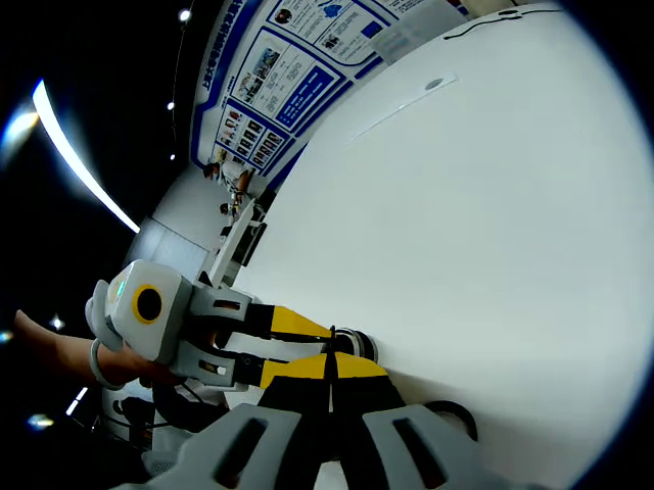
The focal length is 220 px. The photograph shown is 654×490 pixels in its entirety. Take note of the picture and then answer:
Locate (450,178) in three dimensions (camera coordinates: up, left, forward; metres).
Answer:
(0.064, -0.102, 0.157)

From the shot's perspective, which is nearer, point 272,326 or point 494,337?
point 494,337

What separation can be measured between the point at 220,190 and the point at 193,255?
4.876 feet

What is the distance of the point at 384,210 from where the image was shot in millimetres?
212

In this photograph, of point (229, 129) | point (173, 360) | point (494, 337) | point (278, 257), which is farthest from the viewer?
point (229, 129)

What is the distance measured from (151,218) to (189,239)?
3.405 feet

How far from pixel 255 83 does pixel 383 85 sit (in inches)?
86.70

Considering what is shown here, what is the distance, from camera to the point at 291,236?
1.349ft

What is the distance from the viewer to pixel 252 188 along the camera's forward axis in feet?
7.58

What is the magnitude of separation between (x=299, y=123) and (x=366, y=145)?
2477 mm

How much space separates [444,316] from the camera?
0.367ft

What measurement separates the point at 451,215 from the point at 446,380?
11.2 centimetres

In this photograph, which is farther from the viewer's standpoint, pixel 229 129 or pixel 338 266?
pixel 229 129

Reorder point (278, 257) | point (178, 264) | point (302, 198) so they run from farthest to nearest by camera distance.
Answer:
point (178, 264)
point (302, 198)
point (278, 257)

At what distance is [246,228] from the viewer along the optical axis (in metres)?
2.11

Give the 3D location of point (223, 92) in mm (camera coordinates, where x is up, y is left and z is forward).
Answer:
(2084, 1398, 1973)

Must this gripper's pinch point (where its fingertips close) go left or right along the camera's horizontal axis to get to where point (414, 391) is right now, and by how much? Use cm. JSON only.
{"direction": "right", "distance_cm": 4.4}

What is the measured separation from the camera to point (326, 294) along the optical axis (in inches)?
8.72

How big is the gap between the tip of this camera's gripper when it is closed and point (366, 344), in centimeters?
2.0

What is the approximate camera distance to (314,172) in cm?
53.9

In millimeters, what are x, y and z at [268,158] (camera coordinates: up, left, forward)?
(1495, 996, 3116)

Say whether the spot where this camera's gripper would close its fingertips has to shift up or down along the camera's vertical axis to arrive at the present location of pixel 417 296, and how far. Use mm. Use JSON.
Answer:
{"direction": "up", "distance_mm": 32}

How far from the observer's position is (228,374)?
0.12 m

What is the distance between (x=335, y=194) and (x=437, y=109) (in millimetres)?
206

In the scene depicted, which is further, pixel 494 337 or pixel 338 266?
pixel 338 266

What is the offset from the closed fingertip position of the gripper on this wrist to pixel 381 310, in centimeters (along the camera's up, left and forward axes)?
(1.8, -3.4, 2.9)

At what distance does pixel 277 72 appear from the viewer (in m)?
1.66
